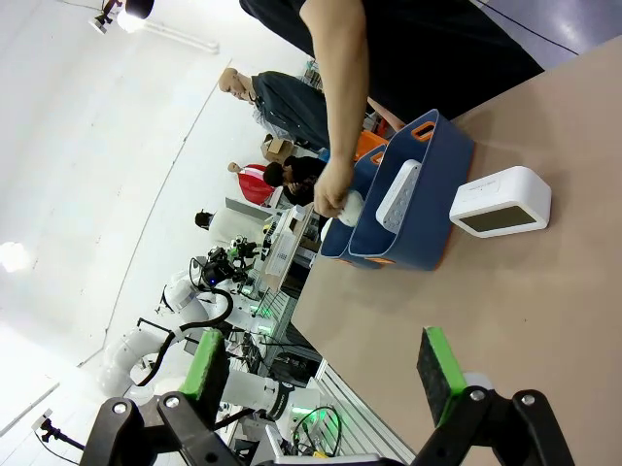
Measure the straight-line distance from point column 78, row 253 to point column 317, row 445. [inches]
Approximately 141.7 in.
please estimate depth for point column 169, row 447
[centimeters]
9.2 cm or so.
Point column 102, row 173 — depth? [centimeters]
336.4 cm or so.
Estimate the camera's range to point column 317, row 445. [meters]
Depth: 0.951 m.
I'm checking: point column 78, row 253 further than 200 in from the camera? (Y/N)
N
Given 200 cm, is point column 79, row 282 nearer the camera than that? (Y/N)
N
